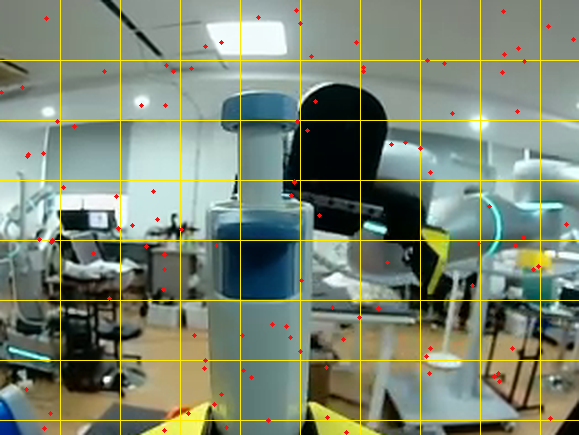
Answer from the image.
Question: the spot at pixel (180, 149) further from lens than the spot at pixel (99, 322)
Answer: yes

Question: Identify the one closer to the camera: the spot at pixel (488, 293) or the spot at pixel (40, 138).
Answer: the spot at pixel (488, 293)

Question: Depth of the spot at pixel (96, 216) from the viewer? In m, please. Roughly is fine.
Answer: 5.2 m

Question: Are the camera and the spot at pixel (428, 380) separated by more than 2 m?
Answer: yes

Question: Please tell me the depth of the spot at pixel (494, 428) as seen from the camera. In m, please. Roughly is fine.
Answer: 1.9 m

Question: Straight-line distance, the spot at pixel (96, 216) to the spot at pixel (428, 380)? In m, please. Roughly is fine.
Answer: 4.8 m

